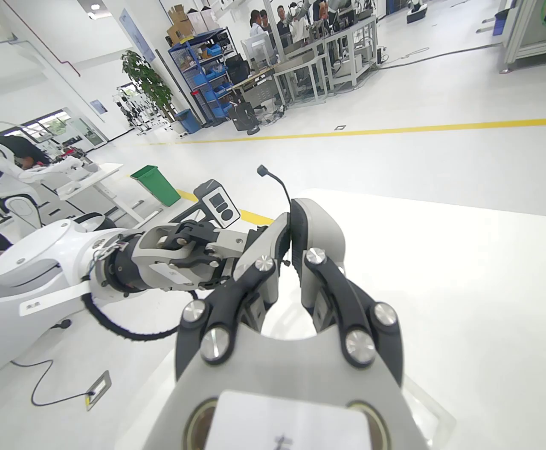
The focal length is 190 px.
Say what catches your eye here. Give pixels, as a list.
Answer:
- black tie (283, 188)

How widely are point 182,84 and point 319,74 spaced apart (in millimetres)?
3195

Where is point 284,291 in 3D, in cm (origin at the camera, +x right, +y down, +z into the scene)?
(-0.9, 15.4, 35.9)

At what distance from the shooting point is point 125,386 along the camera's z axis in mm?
1030

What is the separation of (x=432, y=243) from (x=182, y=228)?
1.252 ft

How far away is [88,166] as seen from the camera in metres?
2.103

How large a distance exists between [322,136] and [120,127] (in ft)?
20.136

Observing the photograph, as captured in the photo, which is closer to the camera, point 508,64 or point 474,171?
point 474,171

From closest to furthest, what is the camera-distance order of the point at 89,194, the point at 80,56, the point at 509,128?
the point at 509,128
the point at 89,194
the point at 80,56

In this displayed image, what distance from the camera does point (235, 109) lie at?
141.88 inches

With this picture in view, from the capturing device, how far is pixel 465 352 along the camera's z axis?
224 mm

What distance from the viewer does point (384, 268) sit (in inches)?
12.83

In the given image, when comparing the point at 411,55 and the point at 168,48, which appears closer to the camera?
the point at 411,55

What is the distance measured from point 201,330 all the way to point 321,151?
2267 mm

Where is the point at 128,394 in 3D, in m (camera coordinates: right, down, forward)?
(-0.849, 0.970, 0.998)

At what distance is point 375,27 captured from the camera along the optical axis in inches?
134.48

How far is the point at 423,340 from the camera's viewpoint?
0.802 feet

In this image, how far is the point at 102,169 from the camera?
2.180 meters
